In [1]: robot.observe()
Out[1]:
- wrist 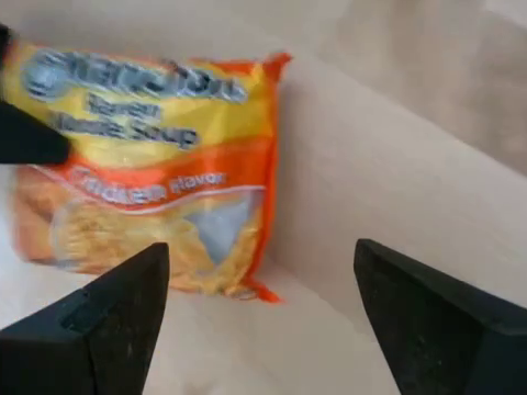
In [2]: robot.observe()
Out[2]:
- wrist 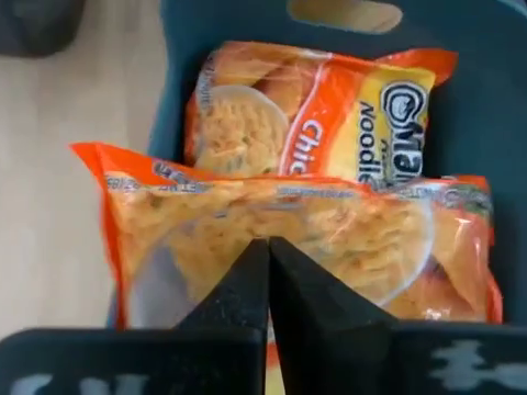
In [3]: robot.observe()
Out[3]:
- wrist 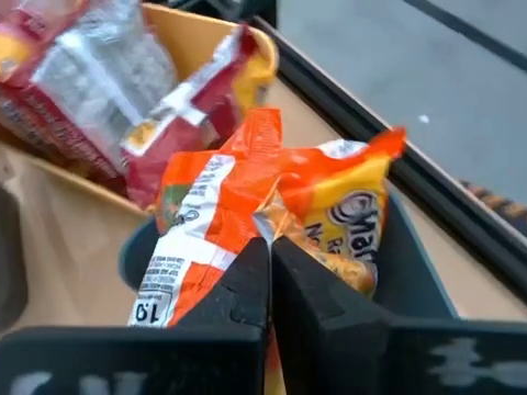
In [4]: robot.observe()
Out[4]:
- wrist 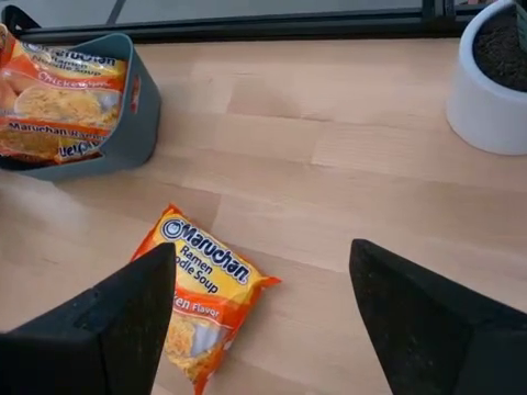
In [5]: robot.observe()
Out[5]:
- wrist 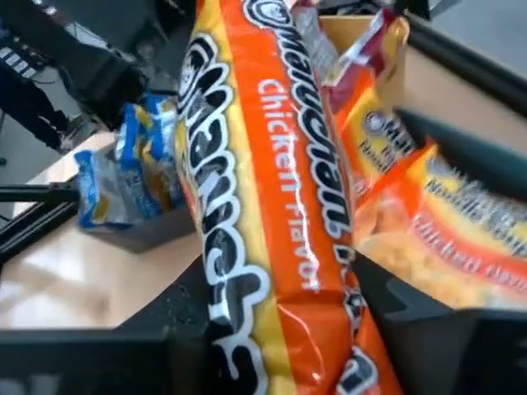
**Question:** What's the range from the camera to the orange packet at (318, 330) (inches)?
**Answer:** 2.4 inches

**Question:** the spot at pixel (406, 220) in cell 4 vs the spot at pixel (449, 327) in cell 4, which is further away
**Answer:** the spot at pixel (406, 220) in cell 4

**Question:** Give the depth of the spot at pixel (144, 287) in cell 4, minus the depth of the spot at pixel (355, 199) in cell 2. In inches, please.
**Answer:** -2.0 inches

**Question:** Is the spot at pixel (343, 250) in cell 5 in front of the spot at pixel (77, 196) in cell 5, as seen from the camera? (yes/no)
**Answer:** yes

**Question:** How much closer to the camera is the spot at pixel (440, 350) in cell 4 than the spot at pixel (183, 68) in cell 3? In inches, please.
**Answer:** 8.7 inches

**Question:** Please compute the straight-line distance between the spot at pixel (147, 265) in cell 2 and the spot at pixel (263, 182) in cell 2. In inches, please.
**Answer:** 1.9 inches

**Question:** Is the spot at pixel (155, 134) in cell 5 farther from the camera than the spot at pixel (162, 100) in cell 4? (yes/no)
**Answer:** no

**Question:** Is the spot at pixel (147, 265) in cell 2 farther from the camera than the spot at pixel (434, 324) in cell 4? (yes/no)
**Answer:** yes

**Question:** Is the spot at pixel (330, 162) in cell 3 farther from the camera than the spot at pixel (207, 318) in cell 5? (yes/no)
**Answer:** yes

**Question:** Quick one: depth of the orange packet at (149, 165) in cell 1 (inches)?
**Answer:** 5.7 inches

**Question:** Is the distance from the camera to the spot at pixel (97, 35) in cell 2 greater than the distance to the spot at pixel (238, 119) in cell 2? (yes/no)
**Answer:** yes

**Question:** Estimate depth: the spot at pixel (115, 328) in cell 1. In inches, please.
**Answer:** 2.5 inches

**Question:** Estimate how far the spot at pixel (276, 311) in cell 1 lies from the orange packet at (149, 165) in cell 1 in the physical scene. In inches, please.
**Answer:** 3.8 inches

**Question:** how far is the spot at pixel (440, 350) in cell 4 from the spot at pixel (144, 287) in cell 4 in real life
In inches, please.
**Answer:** 2.3 inches

